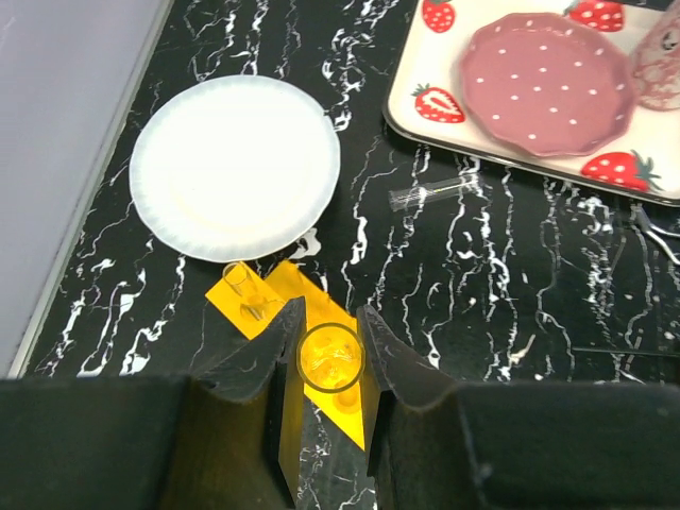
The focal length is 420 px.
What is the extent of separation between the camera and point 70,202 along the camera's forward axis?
0.437 metres

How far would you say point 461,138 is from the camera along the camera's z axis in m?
0.454

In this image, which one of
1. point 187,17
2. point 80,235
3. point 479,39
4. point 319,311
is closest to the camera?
point 319,311

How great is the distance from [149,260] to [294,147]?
189 mm

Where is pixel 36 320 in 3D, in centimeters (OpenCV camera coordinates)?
(-29.8, 6.0, 40.0)

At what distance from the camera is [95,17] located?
1.432 ft

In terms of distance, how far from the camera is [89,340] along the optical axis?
393 mm

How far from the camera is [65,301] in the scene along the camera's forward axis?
0.405 m

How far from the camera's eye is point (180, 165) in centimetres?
42.8

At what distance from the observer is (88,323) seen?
398 millimetres

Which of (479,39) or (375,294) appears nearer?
(375,294)

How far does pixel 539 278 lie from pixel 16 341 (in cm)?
51.5

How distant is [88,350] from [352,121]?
35.9 centimetres

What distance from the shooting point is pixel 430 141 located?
44.1 cm

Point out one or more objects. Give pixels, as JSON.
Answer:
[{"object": "upright clear glass tube", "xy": [333, 358]}]

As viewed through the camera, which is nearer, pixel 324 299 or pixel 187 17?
pixel 324 299

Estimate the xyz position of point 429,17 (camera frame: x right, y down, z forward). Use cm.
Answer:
(10.9, -29.8, 50.7)

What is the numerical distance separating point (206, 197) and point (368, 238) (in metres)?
0.172
